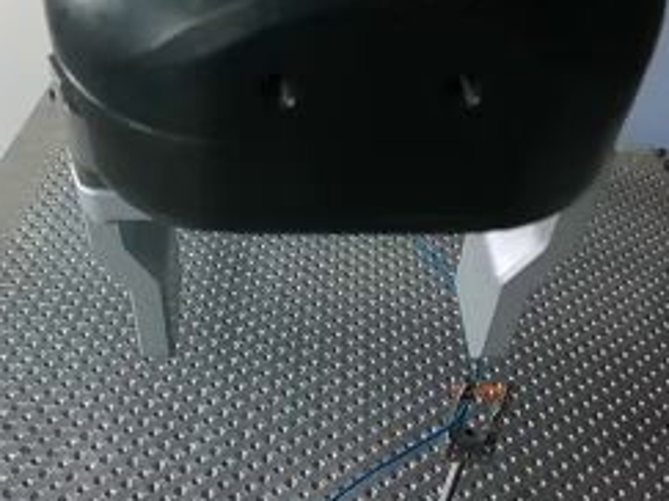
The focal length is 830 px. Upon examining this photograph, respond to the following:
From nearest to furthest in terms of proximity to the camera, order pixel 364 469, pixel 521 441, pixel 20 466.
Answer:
pixel 20 466 < pixel 364 469 < pixel 521 441

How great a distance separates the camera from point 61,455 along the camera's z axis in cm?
60.4

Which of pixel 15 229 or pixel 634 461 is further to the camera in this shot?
pixel 15 229

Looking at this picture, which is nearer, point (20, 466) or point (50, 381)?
point (20, 466)

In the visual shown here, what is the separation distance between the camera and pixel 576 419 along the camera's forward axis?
0.710m

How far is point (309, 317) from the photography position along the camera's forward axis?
2.519 ft

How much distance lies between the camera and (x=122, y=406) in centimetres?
65.2

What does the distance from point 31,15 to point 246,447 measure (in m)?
1.145

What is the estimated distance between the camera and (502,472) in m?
0.652

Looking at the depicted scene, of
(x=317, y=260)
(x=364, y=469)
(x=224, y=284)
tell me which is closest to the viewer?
(x=364, y=469)

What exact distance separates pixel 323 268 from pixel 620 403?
29.5 centimetres

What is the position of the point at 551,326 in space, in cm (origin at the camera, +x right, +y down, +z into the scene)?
(20.3, 7.2, 80.4)

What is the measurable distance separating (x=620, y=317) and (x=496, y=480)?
0.850ft

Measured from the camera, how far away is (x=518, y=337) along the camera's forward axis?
78.5 centimetres

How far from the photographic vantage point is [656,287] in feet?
2.877

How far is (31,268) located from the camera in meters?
0.771

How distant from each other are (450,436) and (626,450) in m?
0.247

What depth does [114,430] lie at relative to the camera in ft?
2.068

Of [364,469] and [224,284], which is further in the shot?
[224,284]

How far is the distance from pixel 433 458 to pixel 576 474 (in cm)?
11.1

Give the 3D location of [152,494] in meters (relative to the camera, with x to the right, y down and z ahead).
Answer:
(-0.131, 0.177, 0.589)

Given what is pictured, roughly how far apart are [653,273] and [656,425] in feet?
0.727

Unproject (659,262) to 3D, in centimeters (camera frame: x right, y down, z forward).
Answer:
(33.7, 1.4, 91.1)
